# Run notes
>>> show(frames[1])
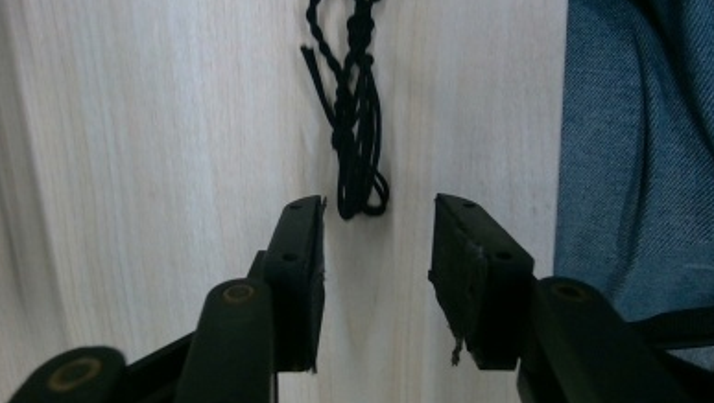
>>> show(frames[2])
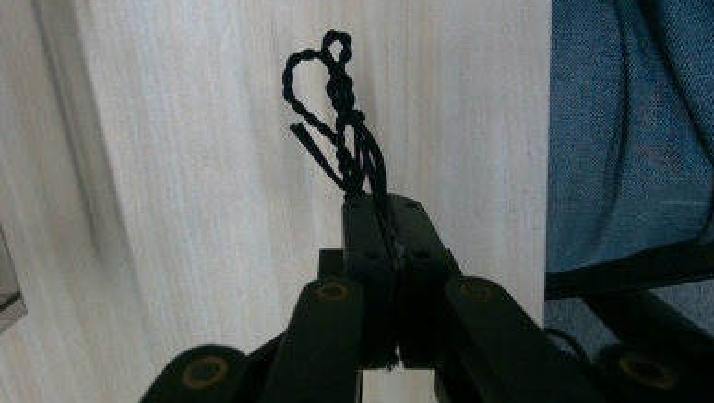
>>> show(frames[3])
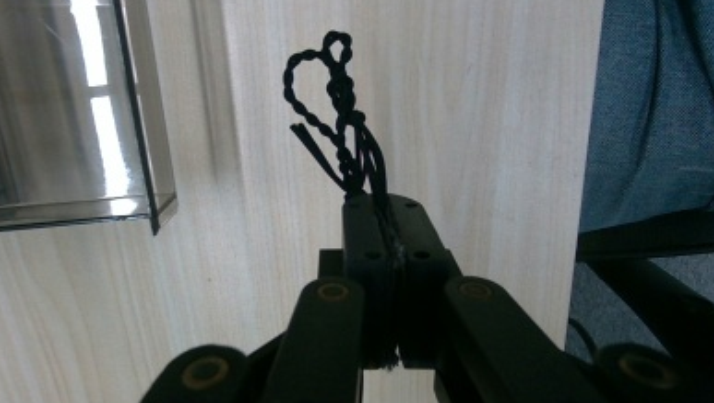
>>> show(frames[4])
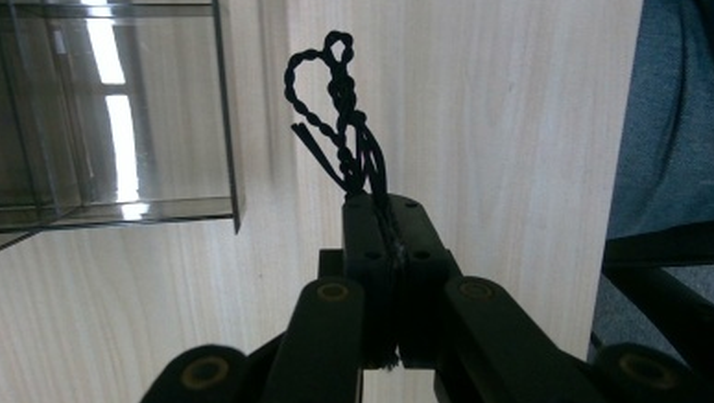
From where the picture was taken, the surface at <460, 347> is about 6.6 centimeters away.
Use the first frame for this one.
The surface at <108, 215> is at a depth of 12.2 centimeters.
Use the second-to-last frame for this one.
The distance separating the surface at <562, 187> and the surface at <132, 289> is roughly 21.5 centimeters.
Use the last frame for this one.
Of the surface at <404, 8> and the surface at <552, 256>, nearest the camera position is the surface at <404, 8>.
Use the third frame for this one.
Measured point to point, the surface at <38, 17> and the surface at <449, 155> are 18.5 centimeters apart.
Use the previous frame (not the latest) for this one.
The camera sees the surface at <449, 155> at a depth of 18.6 centimeters.
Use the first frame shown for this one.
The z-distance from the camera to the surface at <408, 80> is 12.1 centimeters.
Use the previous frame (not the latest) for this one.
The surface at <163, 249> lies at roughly 18.8 centimeters from the camera.
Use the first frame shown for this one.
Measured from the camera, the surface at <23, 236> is 12.1 centimeters away.
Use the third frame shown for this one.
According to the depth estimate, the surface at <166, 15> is 16.2 centimeters from the camera.
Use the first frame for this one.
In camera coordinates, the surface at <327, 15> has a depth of 11.6 centimeters.
